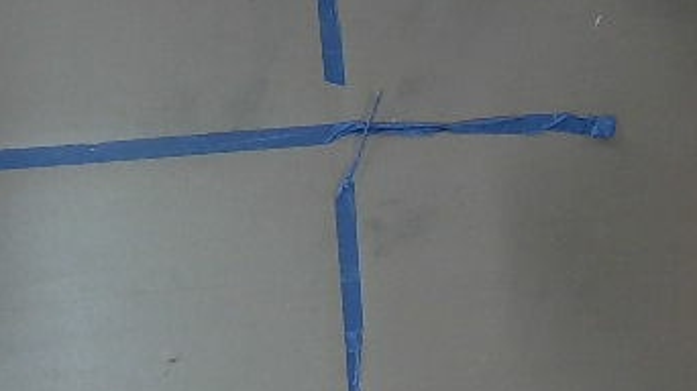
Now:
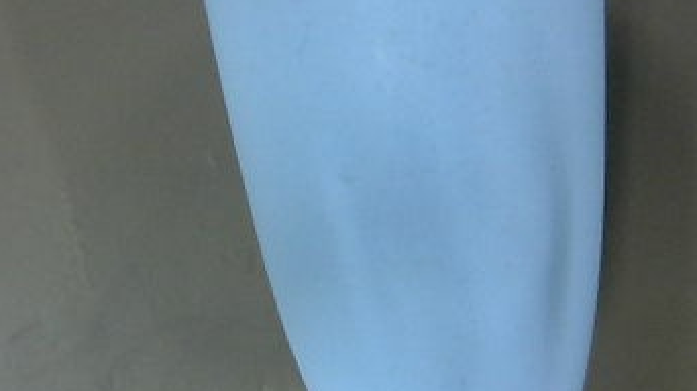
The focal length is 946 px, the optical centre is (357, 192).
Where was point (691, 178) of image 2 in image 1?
out of view
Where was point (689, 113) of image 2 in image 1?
out of view
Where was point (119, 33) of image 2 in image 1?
out of view
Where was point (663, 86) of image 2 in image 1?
out of view
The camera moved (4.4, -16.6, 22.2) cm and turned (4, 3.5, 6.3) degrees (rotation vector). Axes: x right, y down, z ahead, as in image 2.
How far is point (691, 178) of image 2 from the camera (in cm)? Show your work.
Same point in image 1: out of view, so can't triangulate
Estimated depth: about 23.4 cm
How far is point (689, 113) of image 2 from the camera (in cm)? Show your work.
Same point in image 1: out of view, so can't triangulate
Estimated depth: about 23.2 cm
